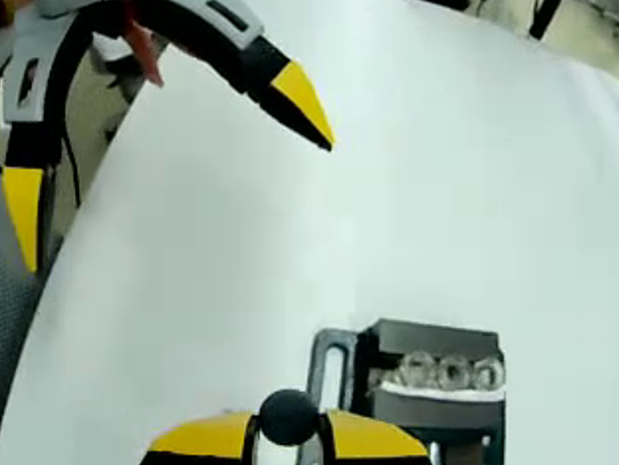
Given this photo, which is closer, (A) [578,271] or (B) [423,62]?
(A) [578,271]

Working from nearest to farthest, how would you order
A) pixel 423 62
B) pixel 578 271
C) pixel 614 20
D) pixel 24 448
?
pixel 24 448, pixel 578 271, pixel 423 62, pixel 614 20

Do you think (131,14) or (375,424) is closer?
(375,424)

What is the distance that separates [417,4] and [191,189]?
449 millimetres

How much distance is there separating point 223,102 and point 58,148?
202 millimetres

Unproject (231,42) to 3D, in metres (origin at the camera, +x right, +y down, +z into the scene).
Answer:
(-0.038, -0.095, 0.192)

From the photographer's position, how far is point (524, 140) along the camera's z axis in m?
0.41

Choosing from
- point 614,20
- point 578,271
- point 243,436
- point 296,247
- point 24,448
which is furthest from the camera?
point 614,20

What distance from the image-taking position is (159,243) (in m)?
0.27

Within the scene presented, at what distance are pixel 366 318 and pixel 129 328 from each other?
152 mm

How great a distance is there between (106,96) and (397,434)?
5.058 ft

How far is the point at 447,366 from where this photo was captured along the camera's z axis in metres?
0.21

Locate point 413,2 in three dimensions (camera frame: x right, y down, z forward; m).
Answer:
(0.156, -0.329, 0.533)

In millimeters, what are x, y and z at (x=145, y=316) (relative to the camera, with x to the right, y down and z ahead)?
(-102, 54, 246)

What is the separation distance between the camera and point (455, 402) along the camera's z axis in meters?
0.21

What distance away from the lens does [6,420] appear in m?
0.19

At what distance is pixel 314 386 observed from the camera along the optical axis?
24.0cm

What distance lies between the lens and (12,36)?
1.22m

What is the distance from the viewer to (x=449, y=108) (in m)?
0.41

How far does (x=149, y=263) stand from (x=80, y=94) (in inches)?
54.86

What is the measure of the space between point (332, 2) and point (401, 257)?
1.204 ft

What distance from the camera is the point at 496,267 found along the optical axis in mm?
313

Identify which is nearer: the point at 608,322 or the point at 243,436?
the point at 243,436
